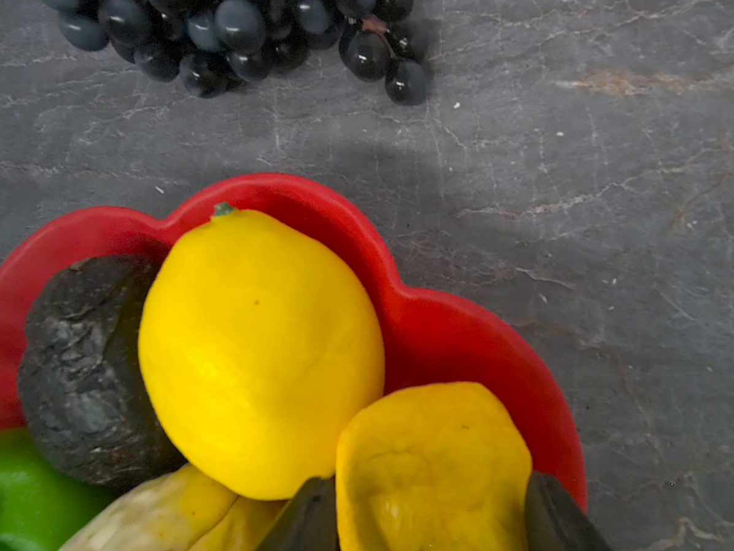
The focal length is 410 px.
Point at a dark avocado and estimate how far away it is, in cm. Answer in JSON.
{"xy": [96, 430], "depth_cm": 12.5}
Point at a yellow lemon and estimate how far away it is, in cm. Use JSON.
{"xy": [435, 455], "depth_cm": 9.8}
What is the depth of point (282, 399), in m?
0.106
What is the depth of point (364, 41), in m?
0.167
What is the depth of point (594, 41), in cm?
18.0
